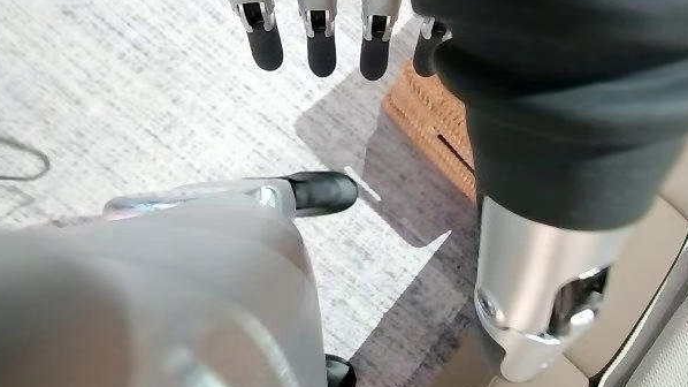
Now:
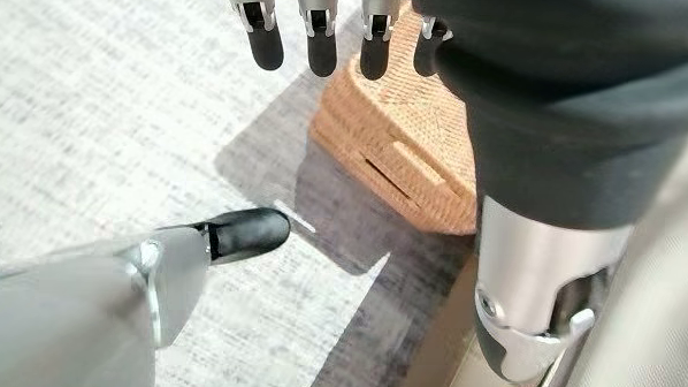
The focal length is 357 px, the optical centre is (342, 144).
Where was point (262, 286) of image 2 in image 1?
[328, 242]
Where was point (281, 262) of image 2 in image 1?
[346, 223]
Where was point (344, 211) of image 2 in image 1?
[409, 185]
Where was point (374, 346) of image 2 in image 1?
[427, 315]
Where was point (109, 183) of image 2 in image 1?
[206, 133]
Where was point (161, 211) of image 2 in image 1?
[247, 163]
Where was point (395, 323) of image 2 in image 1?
[450, 297]
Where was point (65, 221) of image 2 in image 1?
[168, 162]
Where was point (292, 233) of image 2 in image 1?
[359, 198]
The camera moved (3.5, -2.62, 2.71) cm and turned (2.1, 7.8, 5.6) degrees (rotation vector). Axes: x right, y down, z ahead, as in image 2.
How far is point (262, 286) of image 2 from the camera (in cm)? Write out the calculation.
Same point in image 1: (328, 242)
Lens distortion: small
With the camera's turn undone = (328, 242) rotated by (-2.1, -7.8, -5.6) degrees = (289, 261)
Disparity in x = 289 - 262 = 27 px
Pixels from centre = 289 - 342 = -53 px
Depth = (focal length * move right - pixels from centre * move ahead) / disparity = (357 * 3.5 - (-53) * 2.71) / 27 = (1249.5 - (-143.63)) / 27 = 1393.13 / 27 = 51.6 cm
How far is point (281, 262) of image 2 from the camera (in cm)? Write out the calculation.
Same point in image 1: (346, 223)
Lens distortion: small
With the camera's turn undone = (346, 223) rotated by (-2.1, -7.8, -5.6) degrees = (306, 239)
Disparity in x = 306 - 281 = 25 px
Pixels from centre = 306 - 342 = -36 px
Depth = (focal length * move right - pixels from centre * move ahead) / disparity = (357 * 3.5 - (-36) * 2.71) / 25 = (1249.5 - (-97.56)) / 25 = 1347.06 / 25 = 53.9 cm
